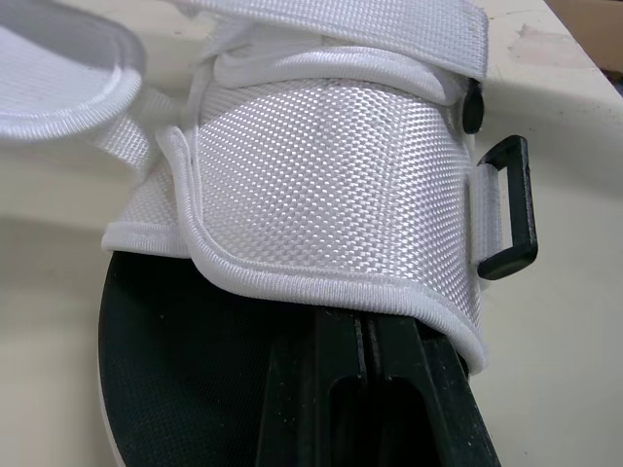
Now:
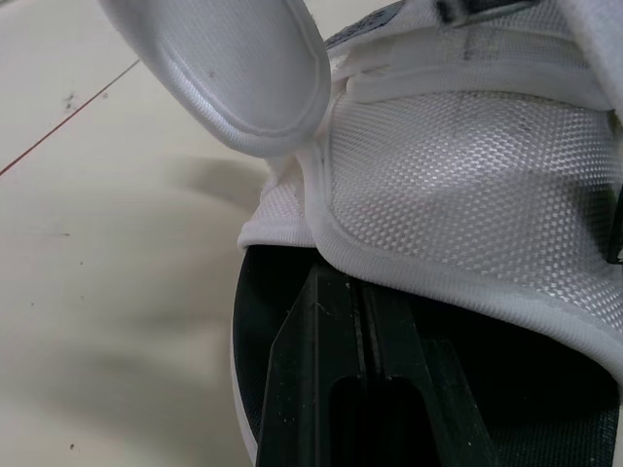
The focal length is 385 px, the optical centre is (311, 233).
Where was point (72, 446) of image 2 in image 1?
out of view
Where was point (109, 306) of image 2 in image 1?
out of view
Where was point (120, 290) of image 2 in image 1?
out of view
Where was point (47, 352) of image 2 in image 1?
out of view
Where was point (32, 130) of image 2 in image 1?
out of view
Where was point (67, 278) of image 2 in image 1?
out of view
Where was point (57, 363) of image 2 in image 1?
out of view
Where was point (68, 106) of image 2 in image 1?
out of view
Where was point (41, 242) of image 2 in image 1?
out of view
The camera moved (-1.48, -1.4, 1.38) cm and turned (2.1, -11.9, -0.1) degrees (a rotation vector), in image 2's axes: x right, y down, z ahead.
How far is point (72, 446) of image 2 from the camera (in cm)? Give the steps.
In image 1: out of view, so can't triangulate
Estimated depth ≈ 9.6 cm
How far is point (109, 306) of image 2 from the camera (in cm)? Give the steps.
In image 1: out of view, so can't triangulate
Estimated depth ≈ 12.4 cm
